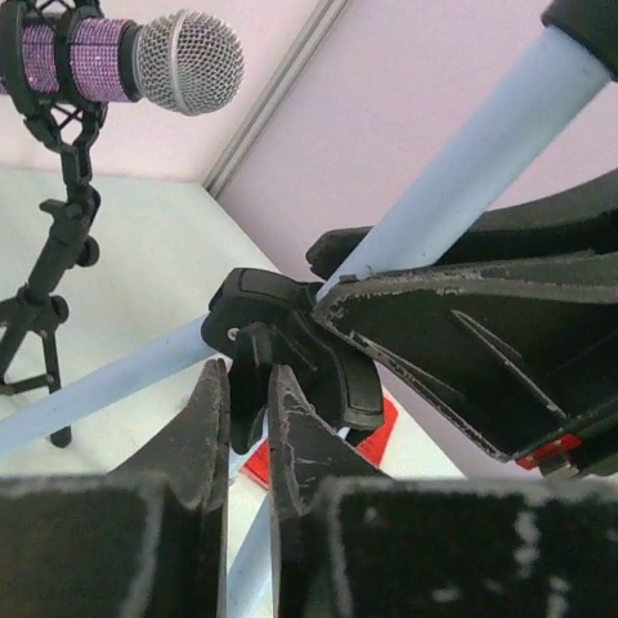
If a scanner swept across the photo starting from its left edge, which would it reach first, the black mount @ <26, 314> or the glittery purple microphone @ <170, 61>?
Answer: the black mount
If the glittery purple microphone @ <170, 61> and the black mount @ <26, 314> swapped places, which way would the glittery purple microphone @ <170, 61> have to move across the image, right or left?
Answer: left
